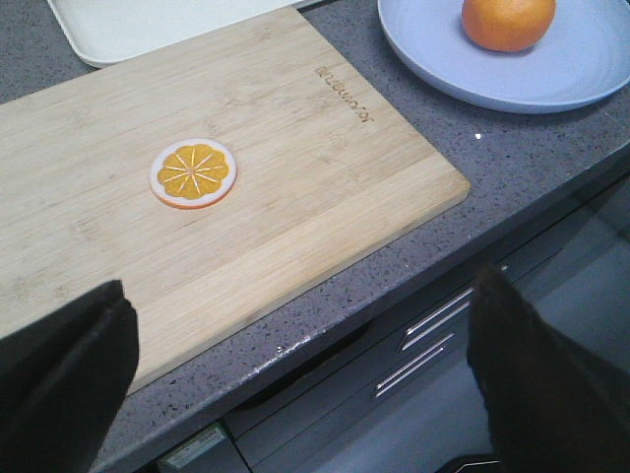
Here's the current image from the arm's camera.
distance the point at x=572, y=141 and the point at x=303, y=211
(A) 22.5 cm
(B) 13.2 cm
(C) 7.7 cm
(A)
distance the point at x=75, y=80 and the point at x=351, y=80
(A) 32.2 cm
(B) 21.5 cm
(B)
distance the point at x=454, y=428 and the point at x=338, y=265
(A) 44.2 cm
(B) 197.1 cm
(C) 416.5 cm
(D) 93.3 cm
(D)
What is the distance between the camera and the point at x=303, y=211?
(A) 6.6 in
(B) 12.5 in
(B)
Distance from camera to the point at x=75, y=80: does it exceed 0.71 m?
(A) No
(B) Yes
(A)
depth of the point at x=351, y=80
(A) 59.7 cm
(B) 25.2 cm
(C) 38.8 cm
(C)
